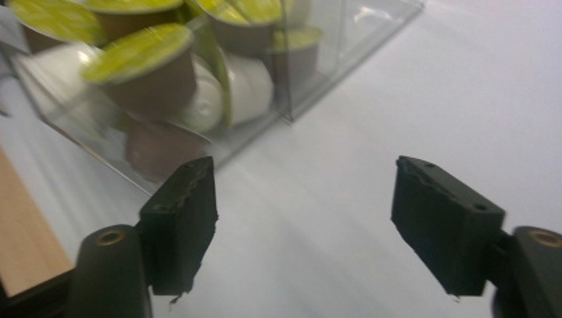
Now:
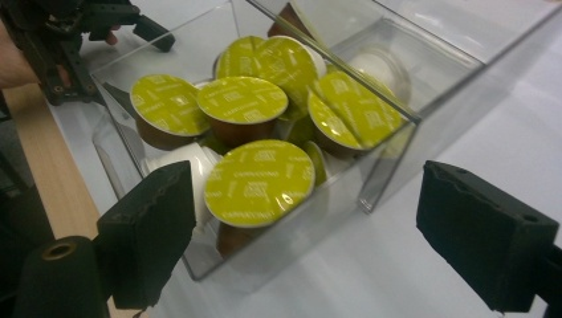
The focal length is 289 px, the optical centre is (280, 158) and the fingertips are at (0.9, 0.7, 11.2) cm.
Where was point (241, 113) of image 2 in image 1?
[125, 5]
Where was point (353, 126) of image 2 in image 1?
[240, 7]
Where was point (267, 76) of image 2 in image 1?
out of view
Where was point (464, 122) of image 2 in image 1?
[375, 32]
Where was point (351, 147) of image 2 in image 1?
[239, 25]
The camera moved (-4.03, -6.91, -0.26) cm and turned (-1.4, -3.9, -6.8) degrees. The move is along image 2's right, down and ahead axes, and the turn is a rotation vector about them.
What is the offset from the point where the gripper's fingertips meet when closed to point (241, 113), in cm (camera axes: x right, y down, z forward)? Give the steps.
Match in image 1: (125, 5)
Lens distortion: small
With the camera's turn undone = (125, 5) rotated by (1.4, 3.9, 6.8) degrees = (166, -15)
Disparity in y = -15 - 113 = -128 px
Pixels from centre = -15 - 158 = -173 px
Depth = (focal length × move down - pixels from centre × move ahead) / disparity = (289 × (-6.91) - (-173) × (-0.26)) / (-128) = (-1996.99 - 44.98) / (-128) = -2041.97 / (-128) = 16.0 cm
Right of the camera = (x - centre x) × depth / focal length = (241 - 280) × 16.0 / 289 = -2.2 cm
Down from the camera = (y - centre y) × depth / focal length = (113 - 158) × 16.0 / 289 = -2.5 cm
Offset = (right, down, depth) - fingertips = (-2.2, -2.5, 16.0) - (0.9, 0.7, 11.2) = (-3.1, -3.2, 4.8) cm
Between the fingers? no
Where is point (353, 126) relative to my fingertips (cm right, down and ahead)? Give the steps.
Match in image 1: (240, 7)
Lens distortion: small
With the camera's turn undone = (240, 7) rotated by (1.4, 3.9, 6.8) degrees = (278, -4)
Disparity in y = -4 - 126 = -130 px
Pixels from centre = -4 - 158 = -162 px
Depth = (focal length × move down - pixels from centre × move ahead) / disparity = (289 × (-6.91) - (-162) × (-0.26)) / (-130) = (-1996.99 - 42.12) / (-130) = -2039.11 / (-130) = 15.7 cm
Right of the camera = (x - centre x) × depth / focal length = (353 - 280) × 15.7 / 289 = 4.0 cm
Down from the camera = (y - centre y) × depth / focal length = (126 - 158) × 15.7 / 289 = -1.7 cm
Offset = (right, down, depth) - fingertips = (4.0, -1.7, 15.7) - (0.9, 0.7, 11.2) = (3.1, -2.4, 4.5) cm
Between the fingers? no
